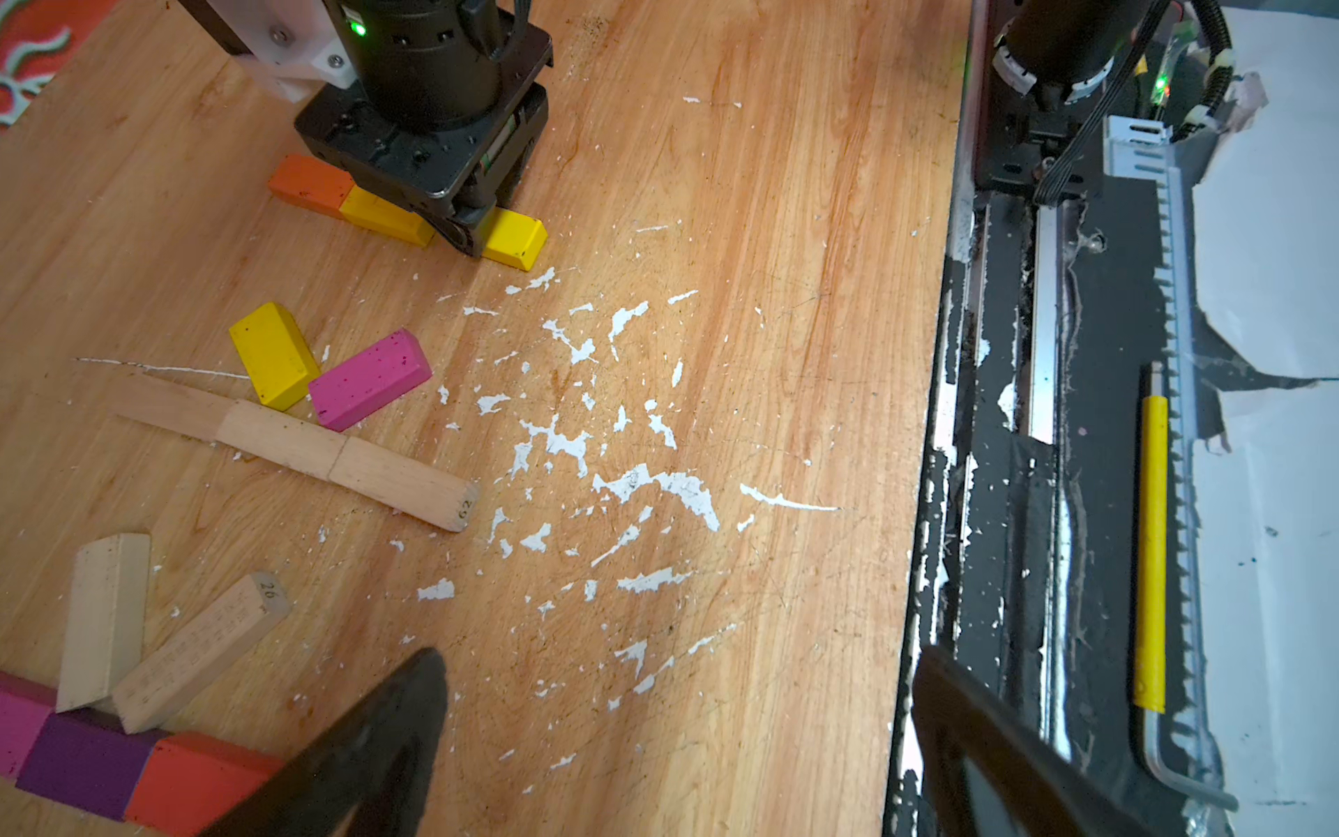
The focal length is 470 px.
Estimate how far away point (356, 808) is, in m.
0.073
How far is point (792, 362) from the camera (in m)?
0.269
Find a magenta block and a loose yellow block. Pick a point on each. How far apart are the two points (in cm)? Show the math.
Magenta block: at (370, 376), depth ≈ 26.6 cm
Loose yellow block: at (273, 353), depth ≈ 27.6 cm
Difference in the image plane ≈ 6.5 cm
Depth difference = 27.6 - 26.6 = 1.0 cm
Straight-line distance = sqrt(difference in the image plane^2 + depth difference^2) = sqrt(6.5^2 + 1.0^2) = 6.6 cm
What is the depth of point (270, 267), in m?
0.313
